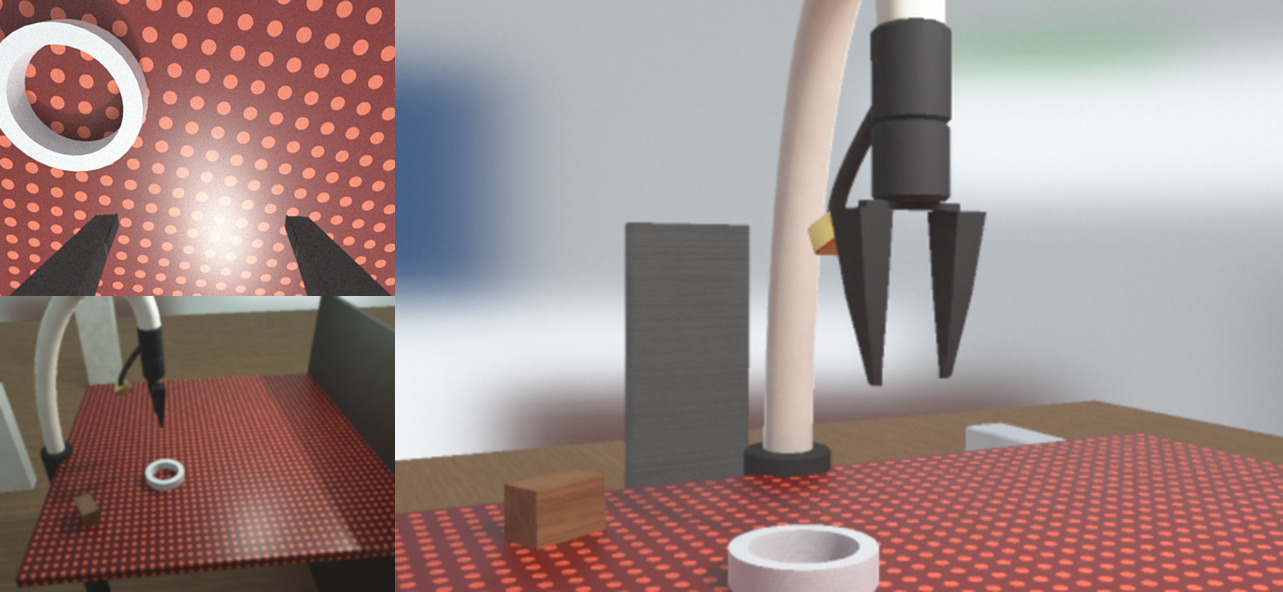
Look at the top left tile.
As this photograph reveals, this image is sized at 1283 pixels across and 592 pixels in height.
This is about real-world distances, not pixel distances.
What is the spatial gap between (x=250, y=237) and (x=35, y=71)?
0.723 ft

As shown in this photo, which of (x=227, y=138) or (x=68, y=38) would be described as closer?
(x=68, y=38)

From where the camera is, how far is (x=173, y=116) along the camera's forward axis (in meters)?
0.237

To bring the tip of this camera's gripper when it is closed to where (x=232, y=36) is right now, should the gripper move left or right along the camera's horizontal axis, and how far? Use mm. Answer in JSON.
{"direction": "right", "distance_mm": 22}

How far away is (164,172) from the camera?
258mm

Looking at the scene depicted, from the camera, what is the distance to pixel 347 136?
0.243 m

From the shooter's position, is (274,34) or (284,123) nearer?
(274,34)

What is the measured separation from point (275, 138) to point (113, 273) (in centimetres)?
20.3

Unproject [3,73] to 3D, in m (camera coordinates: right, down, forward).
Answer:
(-0.122, -0.047, 0.199)

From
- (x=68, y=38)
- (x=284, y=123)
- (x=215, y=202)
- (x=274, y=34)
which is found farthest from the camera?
(x=215, y=202)

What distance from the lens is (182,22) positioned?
0.682ft

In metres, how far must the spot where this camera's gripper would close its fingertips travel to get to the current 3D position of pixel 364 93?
0.175

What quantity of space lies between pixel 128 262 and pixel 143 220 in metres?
0.053

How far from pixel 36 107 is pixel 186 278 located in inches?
8.09

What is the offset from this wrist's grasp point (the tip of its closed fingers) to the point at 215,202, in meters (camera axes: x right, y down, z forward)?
(0.014, 0.020, 0.153)

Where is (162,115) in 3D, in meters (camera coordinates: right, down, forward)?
(-0.026, -0.024, 0.236)

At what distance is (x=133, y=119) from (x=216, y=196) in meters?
0.101

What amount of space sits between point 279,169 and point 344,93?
74 millimetres

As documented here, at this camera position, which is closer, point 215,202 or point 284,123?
point 284,123

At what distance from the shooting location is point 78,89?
0.748ft

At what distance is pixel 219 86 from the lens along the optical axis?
0.742ft

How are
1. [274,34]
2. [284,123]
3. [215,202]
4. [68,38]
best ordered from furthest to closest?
[215,202]
[284,123]
[274,34]
[68,38]

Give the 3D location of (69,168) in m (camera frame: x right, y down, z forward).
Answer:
(-0.093, 0.015, 0.229)

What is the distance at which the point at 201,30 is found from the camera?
0.210 meters

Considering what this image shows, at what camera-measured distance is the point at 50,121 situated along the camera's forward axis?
23.9 cm

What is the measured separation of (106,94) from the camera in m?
0.229
